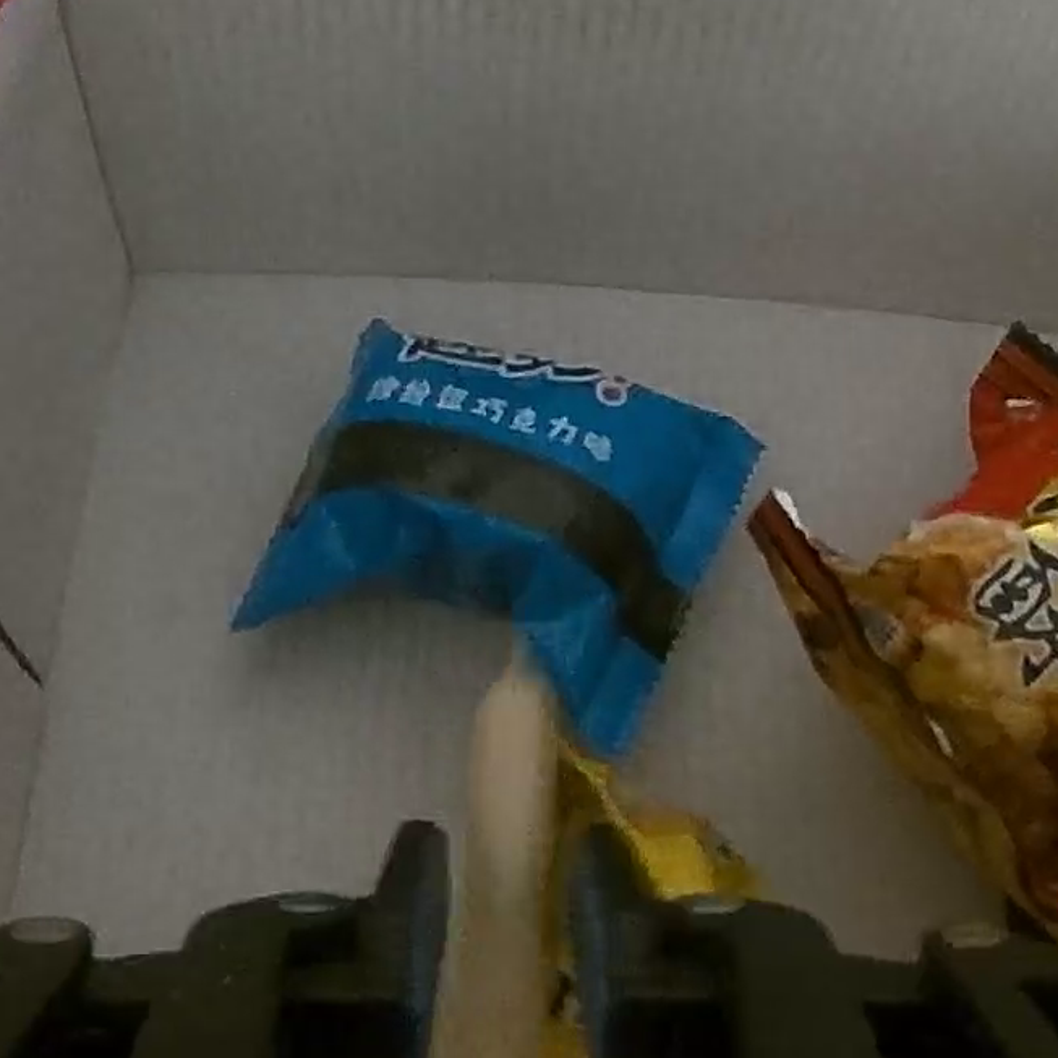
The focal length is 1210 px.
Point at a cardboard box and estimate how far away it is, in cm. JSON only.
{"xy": [759, 140], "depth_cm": 21.4}
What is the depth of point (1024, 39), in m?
0.188
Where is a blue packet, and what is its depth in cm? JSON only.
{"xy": [559, 498], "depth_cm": 18.9}
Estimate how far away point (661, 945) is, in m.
0.102
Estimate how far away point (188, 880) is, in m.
0.195
